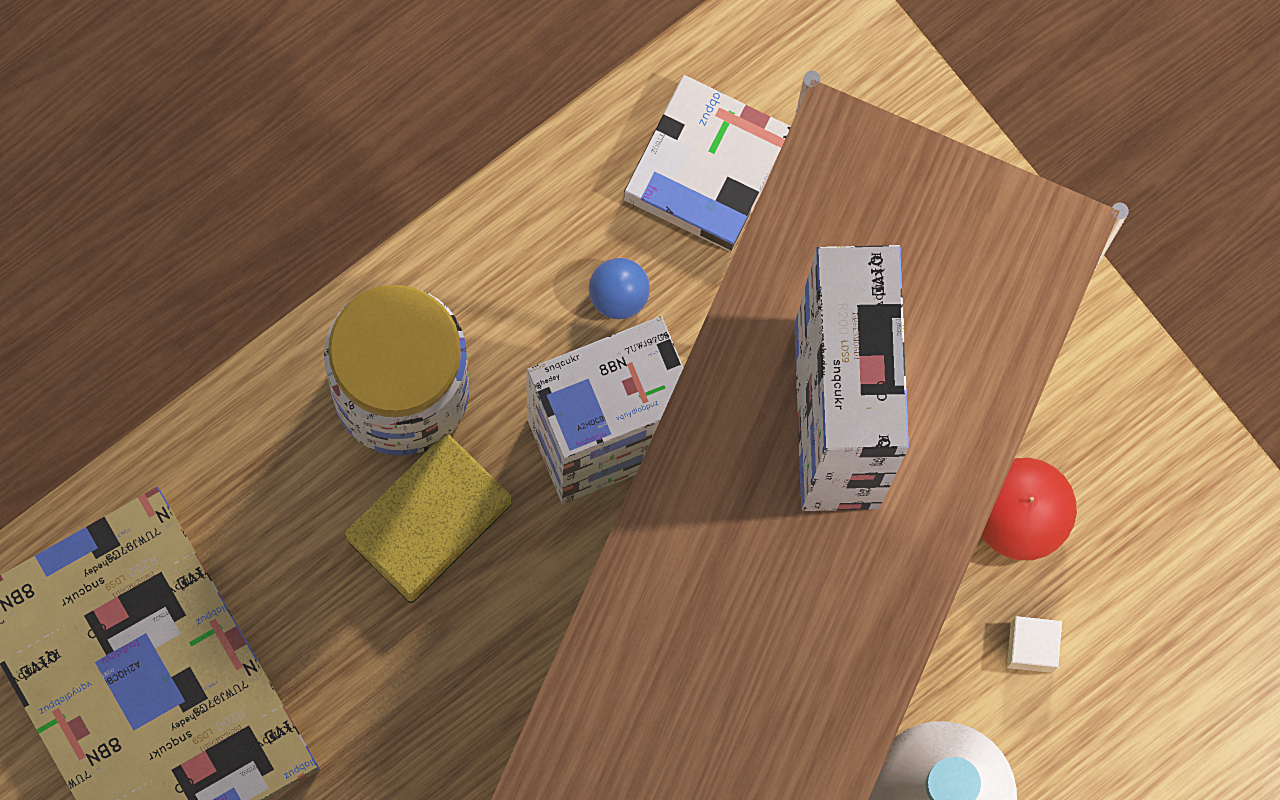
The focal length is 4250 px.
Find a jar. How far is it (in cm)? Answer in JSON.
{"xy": [397, 369], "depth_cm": 261.8}
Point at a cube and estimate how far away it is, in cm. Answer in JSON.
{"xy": [1034, 644], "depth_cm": 270.0}
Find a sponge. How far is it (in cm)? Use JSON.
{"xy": [428, 518], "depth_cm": 270.7}
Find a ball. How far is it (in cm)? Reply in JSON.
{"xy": [619, 288], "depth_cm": 272.7}
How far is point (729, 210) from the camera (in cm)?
275.2
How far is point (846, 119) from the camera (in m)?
2.065
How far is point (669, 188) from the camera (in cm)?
275.4
